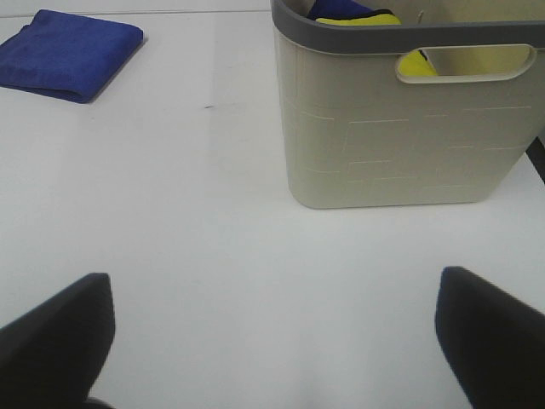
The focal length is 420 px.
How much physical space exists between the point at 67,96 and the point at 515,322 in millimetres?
577

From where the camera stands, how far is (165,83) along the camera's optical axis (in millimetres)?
574

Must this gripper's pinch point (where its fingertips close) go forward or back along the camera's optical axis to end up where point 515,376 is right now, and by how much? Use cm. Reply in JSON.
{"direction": "back", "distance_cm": 3.3}

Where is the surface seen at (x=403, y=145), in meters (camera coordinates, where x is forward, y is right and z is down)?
(0.363, 0.111, -0.038)

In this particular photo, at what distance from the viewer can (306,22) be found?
280 millimetres

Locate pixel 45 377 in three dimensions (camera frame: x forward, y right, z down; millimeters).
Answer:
(86, -46, 38)

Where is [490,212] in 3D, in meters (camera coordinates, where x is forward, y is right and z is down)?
(0.440, 0.223, 0.023)

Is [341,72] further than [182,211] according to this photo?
No

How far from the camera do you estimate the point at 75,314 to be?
0.320ft

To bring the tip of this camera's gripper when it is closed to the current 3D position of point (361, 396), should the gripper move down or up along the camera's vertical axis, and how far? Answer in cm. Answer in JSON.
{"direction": "down", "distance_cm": 12.7}

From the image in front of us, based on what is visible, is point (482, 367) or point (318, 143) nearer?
point (482, 367)

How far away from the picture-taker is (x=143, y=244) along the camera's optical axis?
0.414m

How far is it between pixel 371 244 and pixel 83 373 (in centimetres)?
34.3

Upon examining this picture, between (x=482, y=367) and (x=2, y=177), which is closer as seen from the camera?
(x=482, y=367)

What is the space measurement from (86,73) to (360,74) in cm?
39.5

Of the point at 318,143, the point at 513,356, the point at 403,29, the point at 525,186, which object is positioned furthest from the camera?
the point at 525,186

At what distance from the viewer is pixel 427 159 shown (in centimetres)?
38.1

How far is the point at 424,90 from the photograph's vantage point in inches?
12.36

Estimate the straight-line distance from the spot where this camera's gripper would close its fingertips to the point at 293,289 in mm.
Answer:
271

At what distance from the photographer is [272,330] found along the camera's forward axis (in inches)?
14.21

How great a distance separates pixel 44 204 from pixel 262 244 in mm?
231

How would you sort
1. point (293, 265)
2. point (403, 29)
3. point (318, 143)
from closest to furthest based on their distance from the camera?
1. point (403, 29)
2. point (318, 143)
3. point (293, 265)

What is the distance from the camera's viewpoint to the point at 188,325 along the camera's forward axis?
1.192 feet

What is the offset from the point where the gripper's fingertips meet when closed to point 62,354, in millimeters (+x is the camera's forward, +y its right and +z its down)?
(-28, -45, 4)

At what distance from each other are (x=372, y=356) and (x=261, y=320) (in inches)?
3.76

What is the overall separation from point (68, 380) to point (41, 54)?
59.8cm

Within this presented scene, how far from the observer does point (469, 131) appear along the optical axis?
0.353 meters
